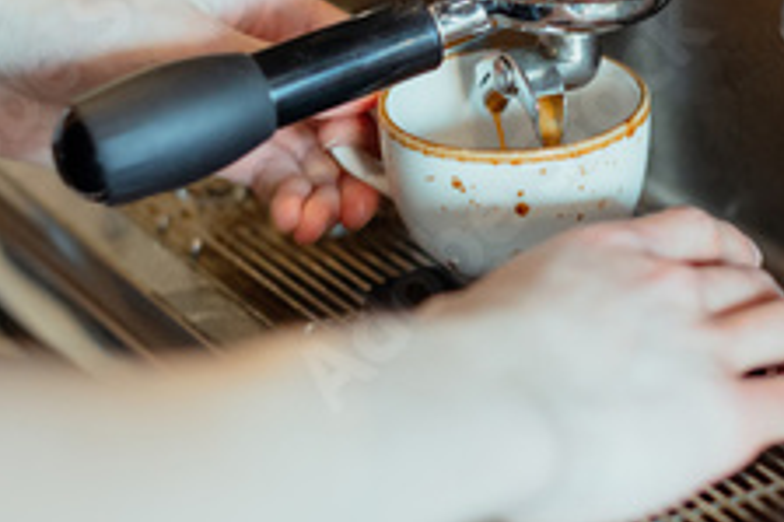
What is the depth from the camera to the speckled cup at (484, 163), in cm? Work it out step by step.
Edge pixels: (331, 151), (650, 151)
Physical size parallel to the image plane ~ 13.2 cm
Apparent size = 650 - 331 = 319 px
Focal length ~ 1760 px
Distance from the camera = focal length * physical size / apparent size = 1760 * 13.2 / 319 = 72.8 cm
